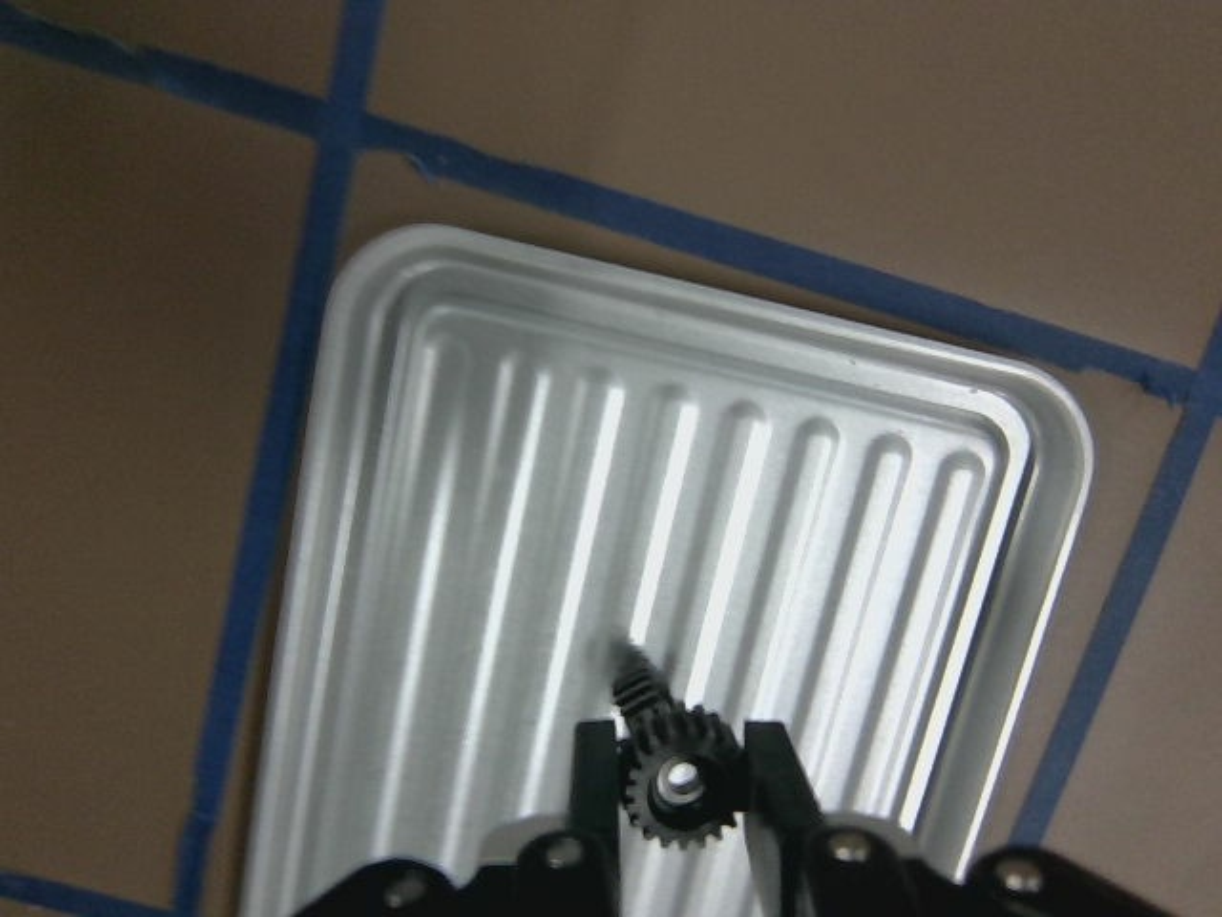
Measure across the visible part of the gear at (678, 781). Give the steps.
Physical size ≈ 2.2 cm
Edge pixels: (673, 840), (685, 709)
Size in the image = √((685 − 673)² + (840 − 709)²) = 132 px
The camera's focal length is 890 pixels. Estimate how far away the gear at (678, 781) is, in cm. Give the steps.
Depth = focal length × physical size ÷ size in the image = 890 × 2.2 ÷ 132 = 14.8 cm
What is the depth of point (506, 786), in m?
0.256
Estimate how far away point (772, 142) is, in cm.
22.5
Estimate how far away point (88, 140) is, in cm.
22.4
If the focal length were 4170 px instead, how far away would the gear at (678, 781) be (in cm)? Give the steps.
Depth = focal length × physical size ÷ size in the image = 4170 × 2.2 ÷ 132 = 69.5 cm
